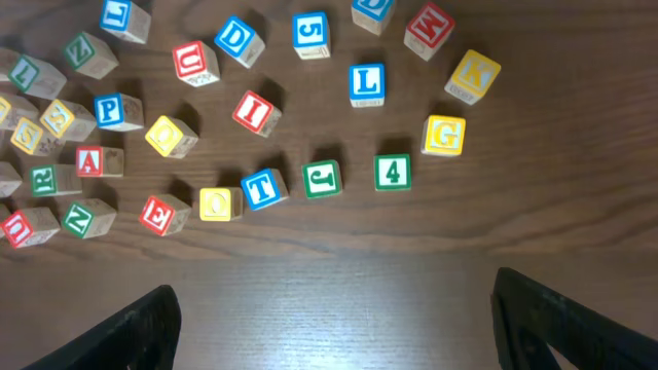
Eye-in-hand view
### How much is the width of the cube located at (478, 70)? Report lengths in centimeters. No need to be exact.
3 centimetres

